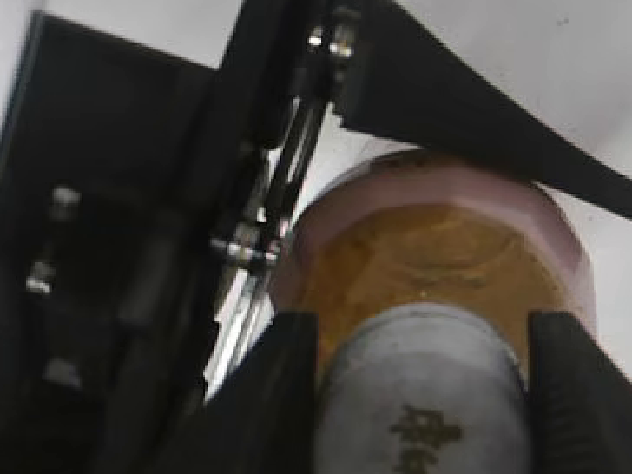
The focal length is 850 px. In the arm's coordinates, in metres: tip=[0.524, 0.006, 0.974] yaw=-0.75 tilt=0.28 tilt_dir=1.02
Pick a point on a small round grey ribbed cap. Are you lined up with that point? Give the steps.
Small round grey ribbed cap: at (421, 434)
Spot straight below the gripper: (426, 380)
Offset right in the image ≈ 0.000 m
Offset up in the image ≈ -0.001 m
Image right, in the arm's axes = (cos(yaw), sin(yaw)) = (cos(-0.75), sin(-0.75)) = (0.732, -0.682)
Image up, in the arm's axes = (-sin(yaw), cos(yaw)) = (0.682, 0.732)
Move = offset right · image right + offset up · image up = 0.000 · (0.732, -0.682) + (-0.001) · (0.682, 0.732) = (-0.001, -0.001) m
New position = tip + move = (0.524, 0.006) + (-0.001, -0.001) = (0.523, 0.005) m
Distance to move = √((-0.001)² + (-0.001)²) = 0.001 m
Lined up (within 0.02 m)? 0.001 < 0.02, so yes
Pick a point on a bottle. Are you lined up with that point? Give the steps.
Bottle: at (424, 256)
Spot straight below the gripper: (426, 380)
Offset right in the image ≈ -0.002 m
Offset up in the image ≈ 0.012 m
Image right, in the arm's axes = (cos(yaw), sin(yaw)) = (cos(-0.75), sin(-0.75)) = (0.732, -0.682)
Image up, in the arm's axes = (-sin(yaw), cos(yaw)) = (0.682, 0.732)
Move = offset right · image right + offset up · image up = -0.002 · (0.732, -0.682) + 0.012 · (0.682, 0.732) = (0.007, 0.010) m
New position = tip + move = (0.524, 0.006) + (0.007, 0.010) = (0.531, 0.016) m
Distance to move = √(0.007² + 0.010²) = 0.012 m
Lined up (within 0.02 m)? 0.012 < 0.02, so yes
